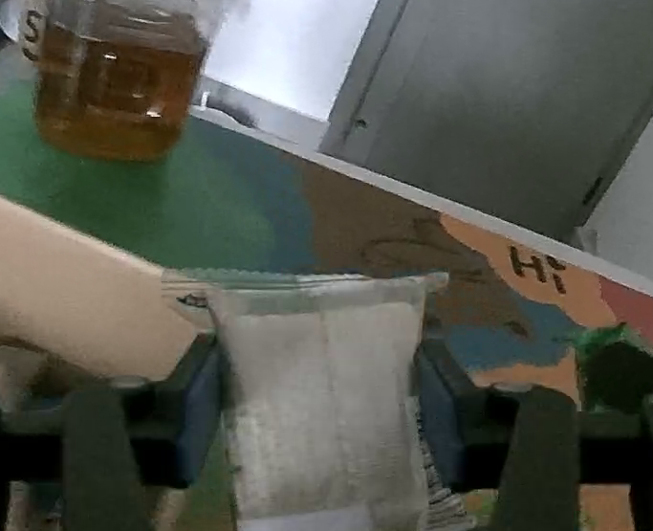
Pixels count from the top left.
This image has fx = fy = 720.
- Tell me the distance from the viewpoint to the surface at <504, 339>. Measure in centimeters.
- around 46.6 cm
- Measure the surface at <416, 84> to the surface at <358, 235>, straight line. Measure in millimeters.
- around 1531 mm
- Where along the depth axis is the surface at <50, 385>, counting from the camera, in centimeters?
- around 27.9 cm
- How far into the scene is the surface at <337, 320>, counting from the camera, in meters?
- around 0.146 m
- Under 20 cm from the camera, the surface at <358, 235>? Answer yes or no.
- no
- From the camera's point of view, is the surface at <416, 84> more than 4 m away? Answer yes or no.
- no
